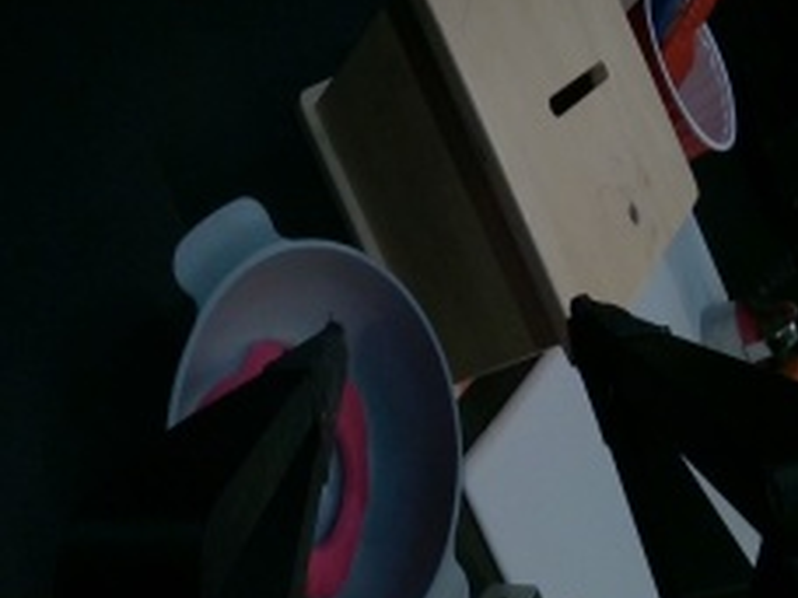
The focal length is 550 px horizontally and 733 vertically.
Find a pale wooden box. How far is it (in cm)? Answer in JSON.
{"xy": [442, 145], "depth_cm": 27.6}
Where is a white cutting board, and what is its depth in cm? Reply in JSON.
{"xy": [547, 494], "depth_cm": 36.6}
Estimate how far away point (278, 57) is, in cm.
33.1
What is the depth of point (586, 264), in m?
0.264
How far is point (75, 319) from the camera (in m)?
0.238
